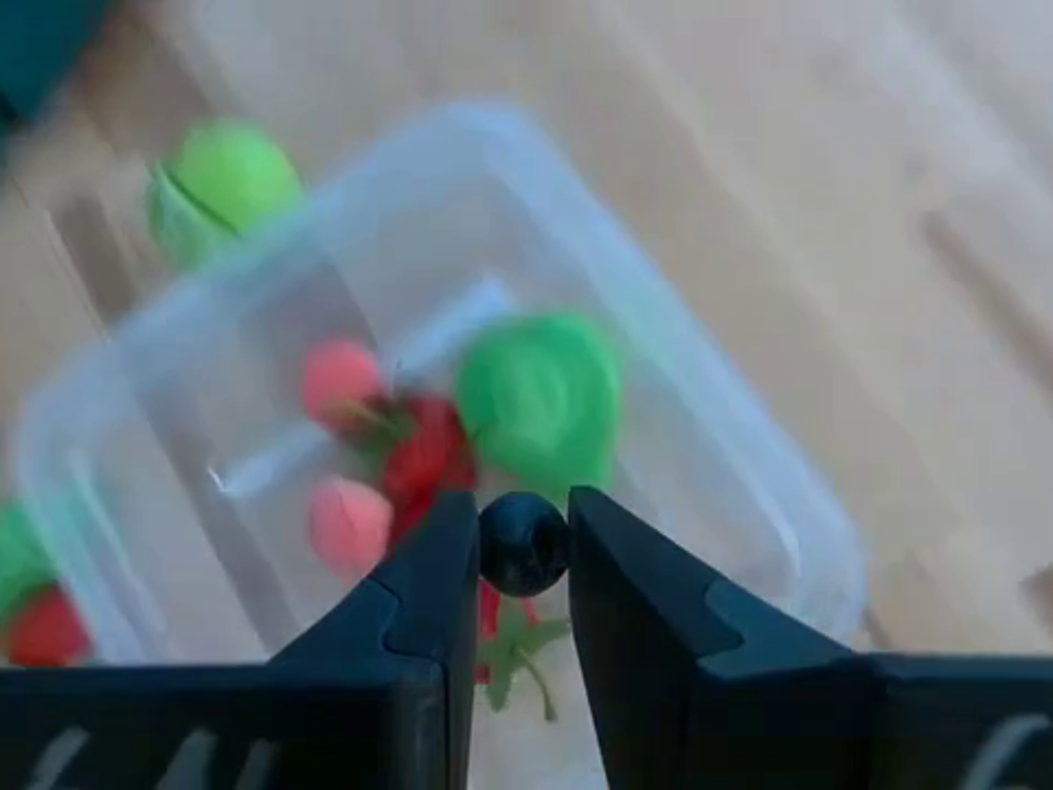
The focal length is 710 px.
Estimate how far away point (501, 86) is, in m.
0.264
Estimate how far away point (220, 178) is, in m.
0.231
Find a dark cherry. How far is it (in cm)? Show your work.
Pixel: (527, 540)
Endpoints: (525, 494), (525, 595)
Size in pixels = 595 - 494 = 101 px
Actual size ~ 1.5 cm
Depth = focal length * actual size / size in pixels = 710 * 1.5 / 101 = 10.5 cm
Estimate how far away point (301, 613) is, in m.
0.241
